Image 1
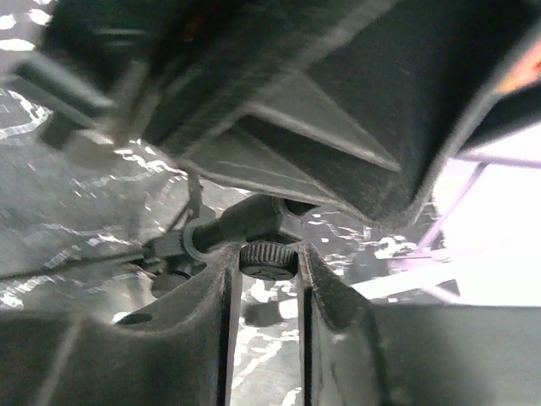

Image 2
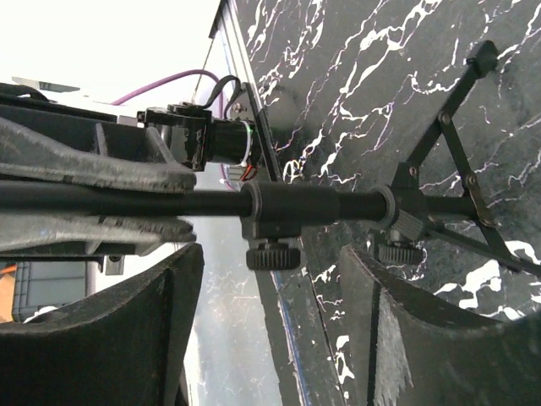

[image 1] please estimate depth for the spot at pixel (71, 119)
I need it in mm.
49
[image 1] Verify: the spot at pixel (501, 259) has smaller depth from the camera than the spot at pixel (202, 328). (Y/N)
N
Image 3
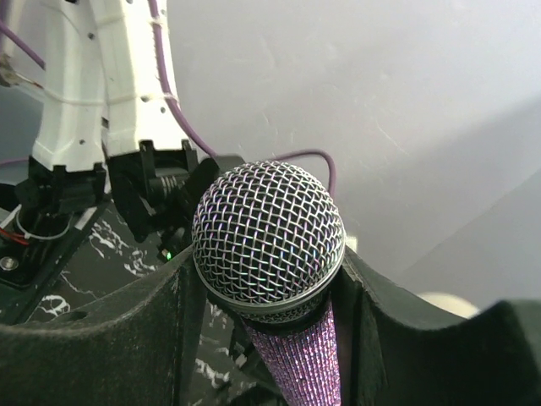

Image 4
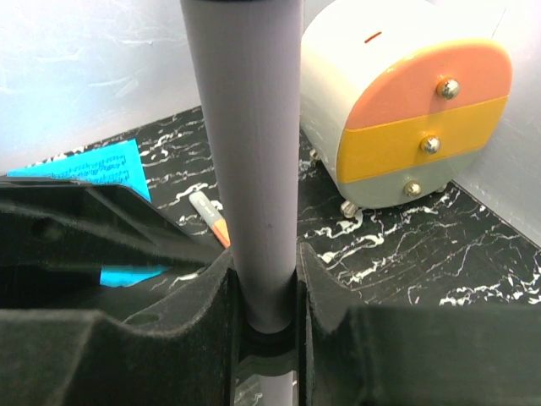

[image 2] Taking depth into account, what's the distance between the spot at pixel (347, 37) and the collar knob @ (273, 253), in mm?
281
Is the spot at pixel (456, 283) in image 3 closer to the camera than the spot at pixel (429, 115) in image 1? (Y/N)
N
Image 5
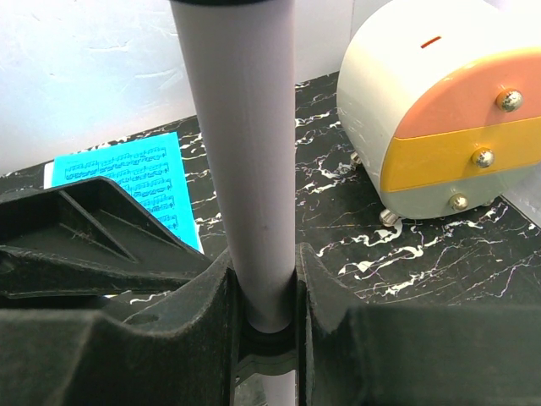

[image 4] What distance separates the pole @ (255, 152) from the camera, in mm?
73
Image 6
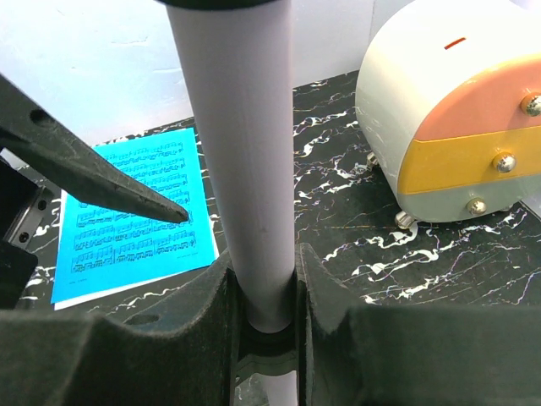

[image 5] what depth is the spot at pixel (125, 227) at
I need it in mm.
175
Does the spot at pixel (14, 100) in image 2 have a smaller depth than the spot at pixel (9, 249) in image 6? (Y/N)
Y
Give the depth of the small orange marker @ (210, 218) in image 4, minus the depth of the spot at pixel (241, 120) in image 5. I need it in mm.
460
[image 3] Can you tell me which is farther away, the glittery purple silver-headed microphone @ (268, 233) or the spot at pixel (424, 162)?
spot at pixel (424, 162)
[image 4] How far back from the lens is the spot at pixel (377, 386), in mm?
32
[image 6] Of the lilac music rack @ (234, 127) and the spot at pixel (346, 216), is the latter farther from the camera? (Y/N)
Y
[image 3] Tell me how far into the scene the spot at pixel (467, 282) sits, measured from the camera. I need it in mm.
797
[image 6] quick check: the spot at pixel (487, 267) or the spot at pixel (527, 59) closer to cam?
spot at pixel (527, 59)
